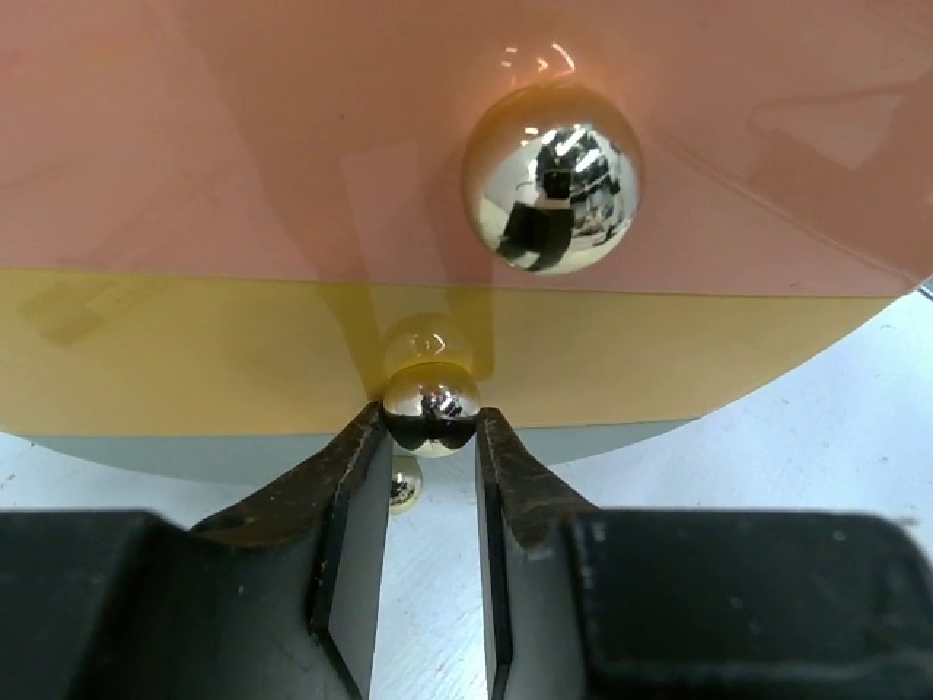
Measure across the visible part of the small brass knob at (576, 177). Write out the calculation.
Actual size ≈ 2.9 cm
Edge pixels: (464, 177), (642, 177)
Size in pixels = 642 - 464 = 178 px
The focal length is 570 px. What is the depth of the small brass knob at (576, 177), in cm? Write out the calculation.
Depth = focal length · actual size / size in pixels = 570 · 2.9 / 178 = 9.3 cm
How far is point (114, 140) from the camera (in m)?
0.09
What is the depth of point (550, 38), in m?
0.09
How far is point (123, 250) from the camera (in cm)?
11.0
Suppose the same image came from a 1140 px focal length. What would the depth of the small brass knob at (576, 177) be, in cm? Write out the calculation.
Depth = focal length · actual size / size in pixels = 1140 · 2.9 / 178 = 18.6 cm
